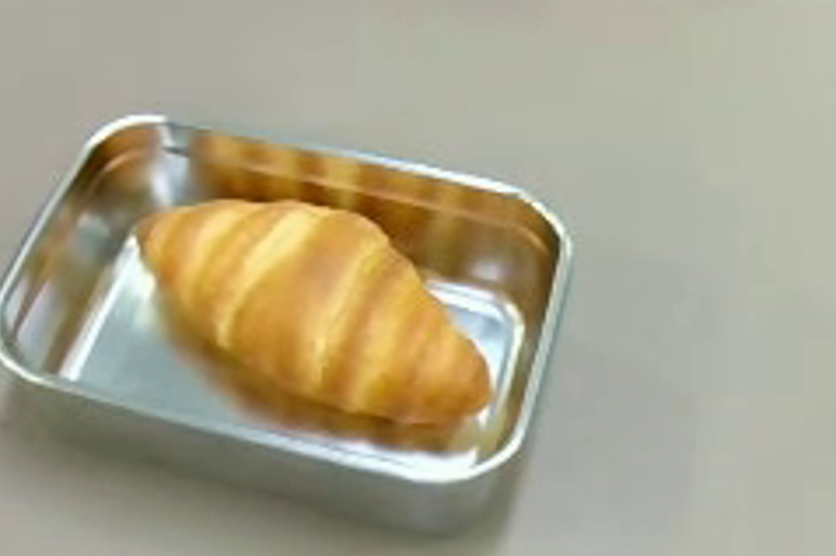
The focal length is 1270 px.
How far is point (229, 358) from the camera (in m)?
0.469
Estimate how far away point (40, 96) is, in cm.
55.3
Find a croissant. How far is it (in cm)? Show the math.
Pixel: (299, 288)
Opposite edges: (137, 235), (483, 361)
Size in pixels = √((483 - 137)² + (361 - 235)²) = 368 px
True size ≈ 13.9 cm
Depth = focal length × true size / size in pixels = 1270 × 13.9 / 368 = 48.0 cm
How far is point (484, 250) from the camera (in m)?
0.473
